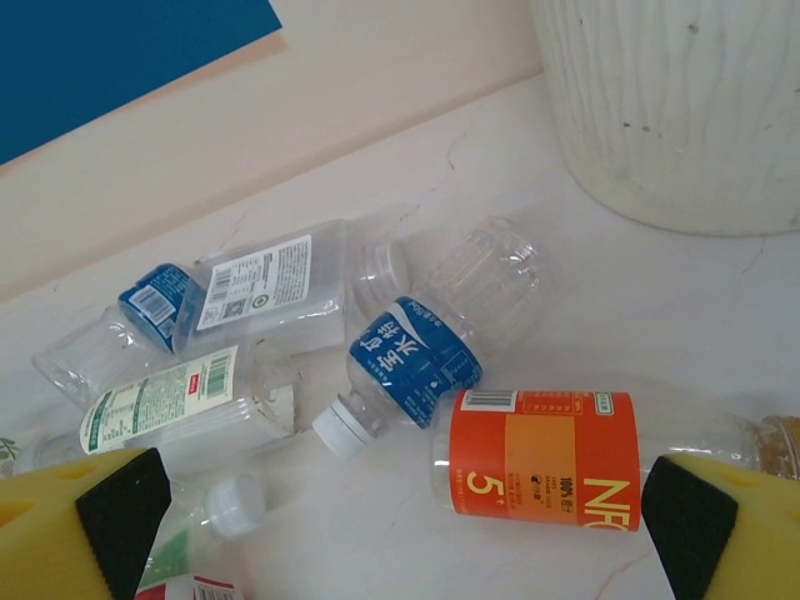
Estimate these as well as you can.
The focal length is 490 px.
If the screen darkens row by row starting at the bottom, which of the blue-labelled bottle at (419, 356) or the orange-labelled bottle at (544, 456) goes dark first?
The orange-labelled bottle.
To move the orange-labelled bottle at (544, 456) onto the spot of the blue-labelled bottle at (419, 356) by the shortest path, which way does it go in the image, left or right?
Left.
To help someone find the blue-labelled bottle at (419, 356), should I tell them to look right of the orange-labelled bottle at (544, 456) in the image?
No.
